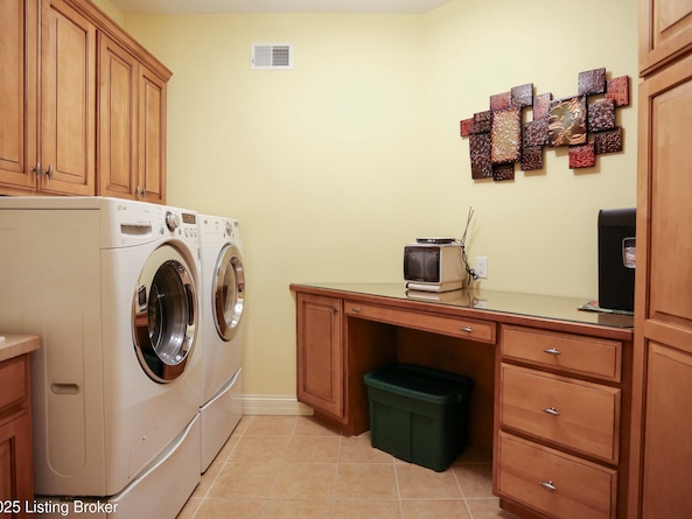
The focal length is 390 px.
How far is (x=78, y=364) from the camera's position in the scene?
124 centimetres

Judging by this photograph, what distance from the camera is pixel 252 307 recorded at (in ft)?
8.83

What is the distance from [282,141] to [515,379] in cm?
201

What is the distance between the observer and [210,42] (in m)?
2.63

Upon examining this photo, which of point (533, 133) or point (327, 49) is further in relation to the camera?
point (327, 49)

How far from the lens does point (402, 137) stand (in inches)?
103

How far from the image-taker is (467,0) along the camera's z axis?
2.34m

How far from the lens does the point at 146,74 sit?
2.39m

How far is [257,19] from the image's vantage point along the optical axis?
261cm

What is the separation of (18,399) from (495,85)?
254 centimetres

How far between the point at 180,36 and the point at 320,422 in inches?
108

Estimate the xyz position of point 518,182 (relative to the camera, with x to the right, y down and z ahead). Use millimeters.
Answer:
(952, -424, 2159)

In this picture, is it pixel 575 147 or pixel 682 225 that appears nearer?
pixel 682 225

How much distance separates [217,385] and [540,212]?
197cm

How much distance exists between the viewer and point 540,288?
6.87 feet

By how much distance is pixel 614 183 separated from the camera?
1829mm

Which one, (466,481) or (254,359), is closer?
(466,481)

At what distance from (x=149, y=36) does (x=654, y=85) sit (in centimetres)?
285

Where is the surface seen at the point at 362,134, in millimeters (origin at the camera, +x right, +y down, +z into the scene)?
(110, -836, 2625)

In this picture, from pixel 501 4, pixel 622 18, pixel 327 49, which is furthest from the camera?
pixel 327 49

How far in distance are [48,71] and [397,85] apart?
1.89m

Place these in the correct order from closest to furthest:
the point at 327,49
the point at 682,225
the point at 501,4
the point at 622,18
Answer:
1. the point at 682,225
2. the point at 622,18
3. the point at 501,4
4. the point at 327,49

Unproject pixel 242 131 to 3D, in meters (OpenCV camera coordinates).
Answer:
(-0.71, -0.87, 2.67)
